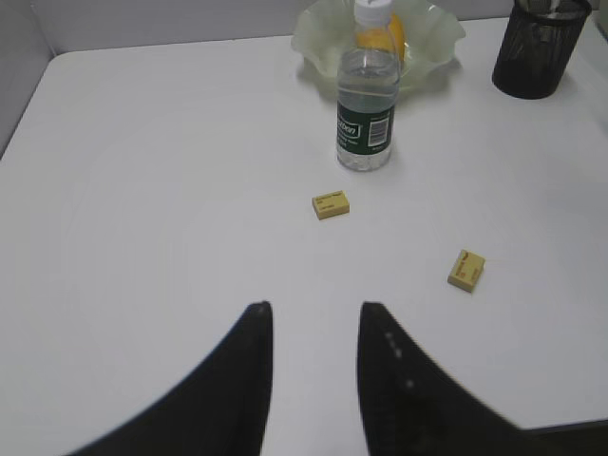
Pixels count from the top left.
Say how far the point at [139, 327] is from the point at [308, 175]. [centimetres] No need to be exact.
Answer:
Approximately 23 cm
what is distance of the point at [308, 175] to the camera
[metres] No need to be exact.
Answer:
Approximately 0.50 m
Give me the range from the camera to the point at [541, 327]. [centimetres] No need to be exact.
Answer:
Approximately 37 cm
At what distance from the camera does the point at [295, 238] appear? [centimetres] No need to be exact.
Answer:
Approximately 44 cm
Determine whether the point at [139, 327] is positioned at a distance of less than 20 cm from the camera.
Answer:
Nope
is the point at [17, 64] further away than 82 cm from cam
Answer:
Nope
